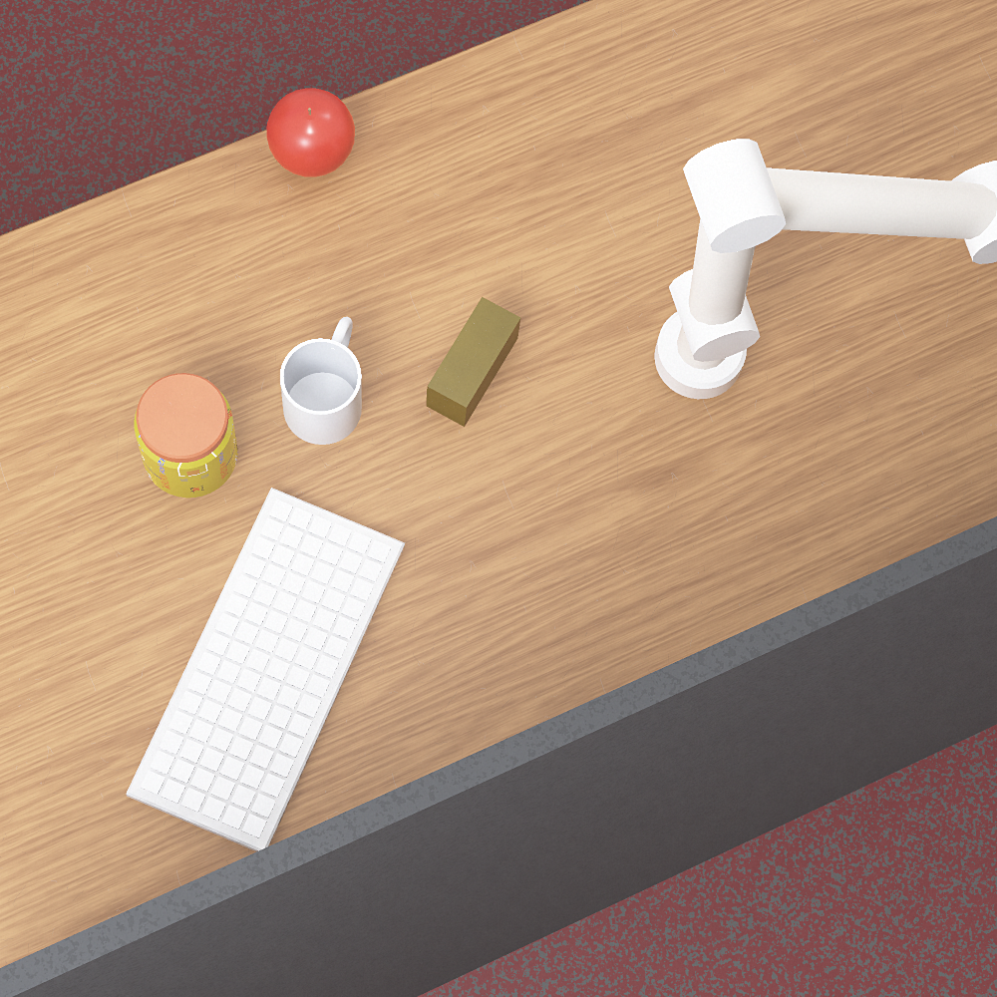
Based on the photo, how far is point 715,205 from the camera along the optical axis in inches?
74.45

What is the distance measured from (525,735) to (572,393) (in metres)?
0.667

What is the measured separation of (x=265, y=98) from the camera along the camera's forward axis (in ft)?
9.881

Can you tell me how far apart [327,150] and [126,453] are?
33.1cm

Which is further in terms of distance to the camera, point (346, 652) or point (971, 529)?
point (346, 652)

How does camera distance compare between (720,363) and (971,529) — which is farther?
(720,363)

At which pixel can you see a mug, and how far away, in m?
(322, 388), 2.234 m

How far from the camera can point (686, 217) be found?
7.572 feet

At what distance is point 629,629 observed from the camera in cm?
218.2

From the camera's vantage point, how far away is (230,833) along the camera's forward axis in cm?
209.5

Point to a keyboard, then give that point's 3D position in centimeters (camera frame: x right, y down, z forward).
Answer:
(266,671), at (-20.2, 15.0, 214.0)

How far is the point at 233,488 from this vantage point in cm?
220.5

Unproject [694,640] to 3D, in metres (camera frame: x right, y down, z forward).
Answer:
(0.174, 0.126, 2.182)

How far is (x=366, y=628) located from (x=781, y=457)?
411mm

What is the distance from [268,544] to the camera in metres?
2.173

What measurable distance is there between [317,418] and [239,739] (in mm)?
287

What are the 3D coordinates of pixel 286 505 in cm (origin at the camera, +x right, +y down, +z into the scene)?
(-18.8, 0.7, 218.4)

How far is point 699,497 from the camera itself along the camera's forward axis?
222.4cm
